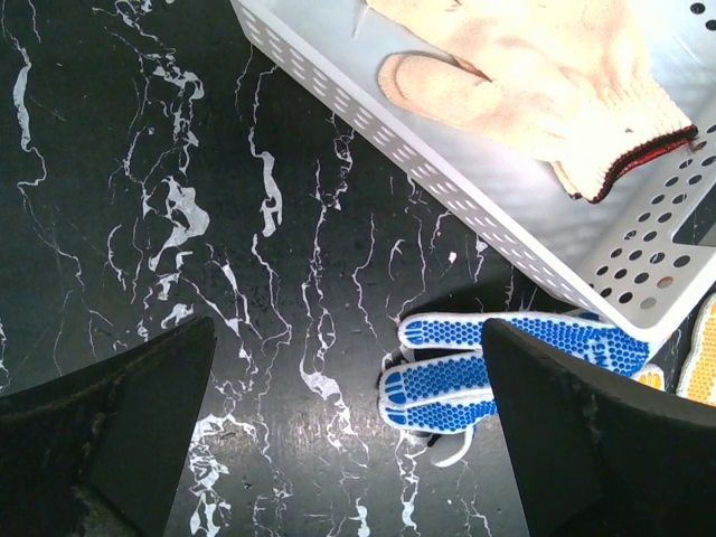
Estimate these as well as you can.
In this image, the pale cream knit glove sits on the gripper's right.
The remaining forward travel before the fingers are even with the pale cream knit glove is 17.8 centimetres.
